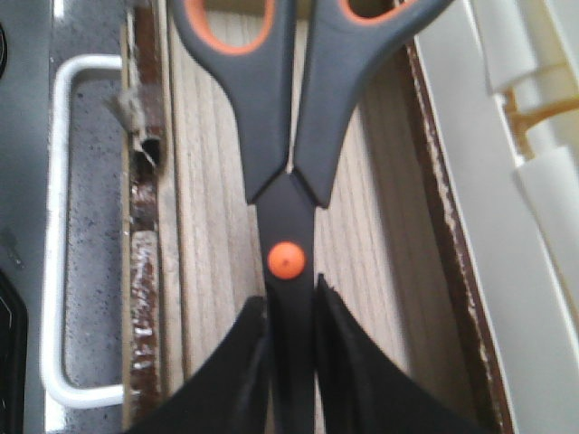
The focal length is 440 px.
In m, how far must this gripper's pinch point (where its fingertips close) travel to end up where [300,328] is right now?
0.014

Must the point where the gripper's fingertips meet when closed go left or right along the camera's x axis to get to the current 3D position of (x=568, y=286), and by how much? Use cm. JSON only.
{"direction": "right", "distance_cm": 8.8}

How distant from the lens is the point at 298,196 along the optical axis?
9.5 centimetres

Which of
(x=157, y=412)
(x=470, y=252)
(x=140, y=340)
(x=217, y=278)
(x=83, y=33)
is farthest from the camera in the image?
(x=83, y=33)

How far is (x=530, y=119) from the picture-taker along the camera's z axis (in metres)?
0.169

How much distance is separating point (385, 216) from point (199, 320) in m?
0.135

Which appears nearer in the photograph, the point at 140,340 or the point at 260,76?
the point at 260,76

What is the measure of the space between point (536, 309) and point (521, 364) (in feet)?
0.071

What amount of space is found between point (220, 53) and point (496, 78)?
134 millimetres

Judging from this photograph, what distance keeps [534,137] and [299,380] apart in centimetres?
12.3

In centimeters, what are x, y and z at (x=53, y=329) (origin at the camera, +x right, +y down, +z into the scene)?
(-9.2, 4.9, 17.8)

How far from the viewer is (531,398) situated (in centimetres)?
15.7

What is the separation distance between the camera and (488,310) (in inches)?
6.86

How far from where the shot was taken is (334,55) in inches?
3.40

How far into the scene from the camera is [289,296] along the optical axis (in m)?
0.101

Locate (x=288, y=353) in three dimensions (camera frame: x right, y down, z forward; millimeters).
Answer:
(0, 34, 104)

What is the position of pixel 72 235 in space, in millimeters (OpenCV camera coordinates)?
(-160, 22, 336)

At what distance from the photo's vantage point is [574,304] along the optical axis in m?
0.146

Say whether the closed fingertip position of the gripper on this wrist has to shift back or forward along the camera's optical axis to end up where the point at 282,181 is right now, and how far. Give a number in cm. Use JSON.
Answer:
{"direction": "back", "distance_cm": 2.2}

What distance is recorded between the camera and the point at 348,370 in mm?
78

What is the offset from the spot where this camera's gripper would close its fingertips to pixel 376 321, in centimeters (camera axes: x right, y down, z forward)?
(4.9, 3.5, 14.4)

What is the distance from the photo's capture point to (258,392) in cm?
8.1

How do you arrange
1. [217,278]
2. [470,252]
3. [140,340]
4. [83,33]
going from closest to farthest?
[140,340]
[470,252]
[217,278]
[83,33]

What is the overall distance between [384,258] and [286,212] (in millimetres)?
193

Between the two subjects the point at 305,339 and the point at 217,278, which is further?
the point at 217,278

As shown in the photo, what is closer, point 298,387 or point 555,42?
point 298,387

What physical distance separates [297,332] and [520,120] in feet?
0.415
